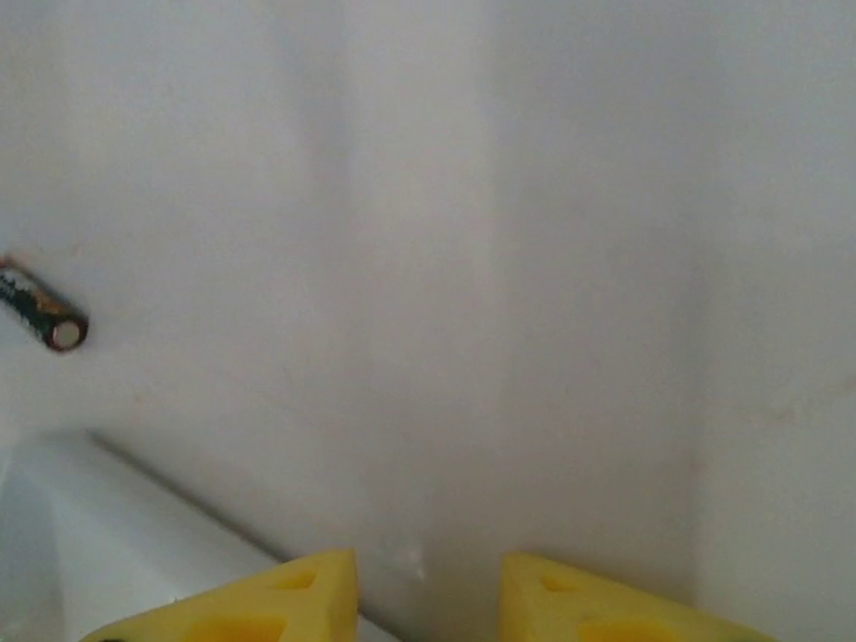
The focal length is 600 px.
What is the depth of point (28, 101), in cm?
15.3
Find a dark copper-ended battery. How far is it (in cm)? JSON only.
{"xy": [46, 312], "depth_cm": 14.0}
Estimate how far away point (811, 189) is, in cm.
7.3
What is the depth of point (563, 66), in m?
0.087
